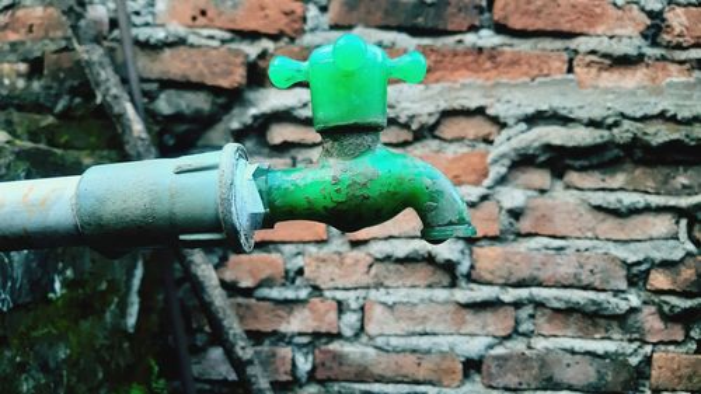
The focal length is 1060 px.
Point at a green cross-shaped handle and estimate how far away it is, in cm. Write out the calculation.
Pixel: (348, 80)
Edges: (272, 83), (422, 79)
Size in pixels = √((422 − 272)² + (83 − 79)²) = 150 px
Actual size ≈ 5.6 cm
Distance from the camera = focal length × actual size / size in pixels = 1060 × 5.6 / 150 = 39.6 cm
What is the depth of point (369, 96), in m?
0.397
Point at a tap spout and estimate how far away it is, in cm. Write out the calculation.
Pixel: (363, 189)
Edges: (254, 175), (464, 204)
Size in pixels = √((464 − 254)² + (204 − 175)²) = 212 px
Actual size ≈ 7.9 cm
Distance from the camera = focal length × actual size / size in pixels = 1060 × 7.9 / 212 = 39.5 cm
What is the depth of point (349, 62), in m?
0.390
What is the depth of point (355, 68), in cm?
39.0
